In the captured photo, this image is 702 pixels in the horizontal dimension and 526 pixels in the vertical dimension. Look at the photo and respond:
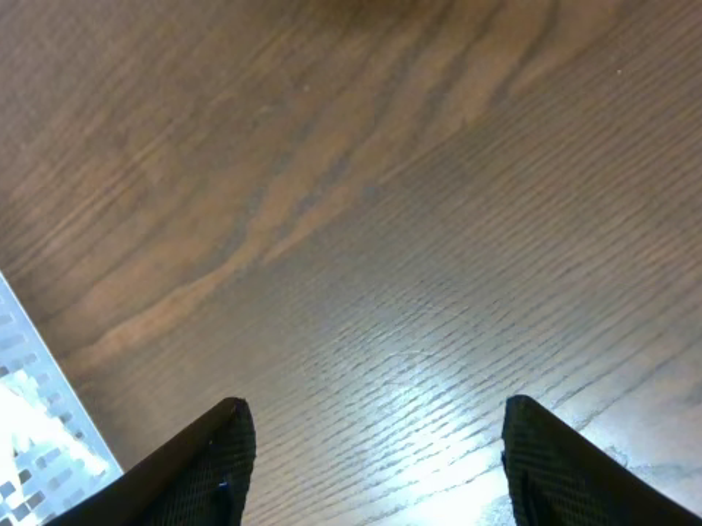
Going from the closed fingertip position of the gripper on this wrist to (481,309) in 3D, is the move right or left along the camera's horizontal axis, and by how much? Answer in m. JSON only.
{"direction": "right", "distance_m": 0.064}

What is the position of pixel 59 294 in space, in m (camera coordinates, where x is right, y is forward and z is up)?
(-0.175, 0.291, -0.019)

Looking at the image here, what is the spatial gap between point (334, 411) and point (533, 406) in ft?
0.655

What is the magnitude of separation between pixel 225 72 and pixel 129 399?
202mm

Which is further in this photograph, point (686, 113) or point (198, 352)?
point (198, 352)

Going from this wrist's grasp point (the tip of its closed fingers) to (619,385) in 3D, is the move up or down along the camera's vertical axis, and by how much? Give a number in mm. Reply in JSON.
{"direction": "down", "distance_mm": 28}

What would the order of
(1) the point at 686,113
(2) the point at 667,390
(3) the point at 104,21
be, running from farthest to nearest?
1. (3) the point at 104,21
2. (2) the point at 667,390
3. (1) the point at 686,113

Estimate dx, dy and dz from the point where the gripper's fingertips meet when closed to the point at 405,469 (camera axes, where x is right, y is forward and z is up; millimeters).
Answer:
(28, 174, -83)

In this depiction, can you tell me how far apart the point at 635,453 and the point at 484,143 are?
0.589 feet

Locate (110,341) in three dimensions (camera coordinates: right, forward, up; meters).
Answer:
(-0.144, 0.290, -0.047)

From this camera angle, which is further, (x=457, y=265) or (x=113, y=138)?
(x=113, y=138)

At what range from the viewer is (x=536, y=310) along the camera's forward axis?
0.237 meters

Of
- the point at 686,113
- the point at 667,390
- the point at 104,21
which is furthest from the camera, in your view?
the point at 104,21

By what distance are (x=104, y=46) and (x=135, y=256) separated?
0.114 m

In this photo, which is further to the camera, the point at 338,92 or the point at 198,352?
the point at 198,352

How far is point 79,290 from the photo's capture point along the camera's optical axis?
288 mm

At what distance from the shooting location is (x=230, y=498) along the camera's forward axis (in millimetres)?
88

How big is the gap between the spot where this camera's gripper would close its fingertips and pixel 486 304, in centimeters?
16.2

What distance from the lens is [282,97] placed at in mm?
242

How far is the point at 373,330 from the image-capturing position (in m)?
0.257

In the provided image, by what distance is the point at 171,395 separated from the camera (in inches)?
11.40

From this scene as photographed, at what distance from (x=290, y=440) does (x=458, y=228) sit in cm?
15.7

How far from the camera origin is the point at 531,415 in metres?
0.081

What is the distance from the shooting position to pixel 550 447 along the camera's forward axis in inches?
2.80

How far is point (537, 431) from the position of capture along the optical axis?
0.076 metres

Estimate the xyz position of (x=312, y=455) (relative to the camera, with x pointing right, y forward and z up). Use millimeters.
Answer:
(-22, 279, -112)

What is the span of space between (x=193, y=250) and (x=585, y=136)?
21.1cm
